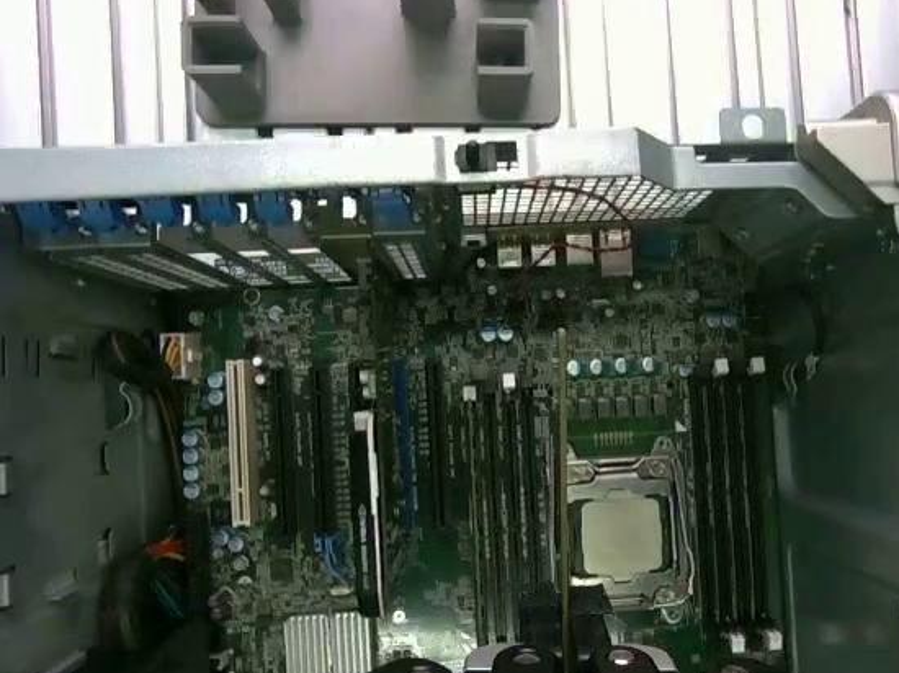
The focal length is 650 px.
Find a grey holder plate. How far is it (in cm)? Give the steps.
Pixel: (288, 46)
Edge pixels: (183, 46), (558, 46)
Size in pixels = 558 - 183 = 375 px
Physical size ≈ 20.2 cm
Distance = focal length × physical size / size in pixels = 650 × 20.2 / 375 = 35.0 cm
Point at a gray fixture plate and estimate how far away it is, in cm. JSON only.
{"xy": [350, 67], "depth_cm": 36.9}
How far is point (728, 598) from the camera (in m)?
0.356
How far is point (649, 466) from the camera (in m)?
0.354
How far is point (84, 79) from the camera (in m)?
0.364
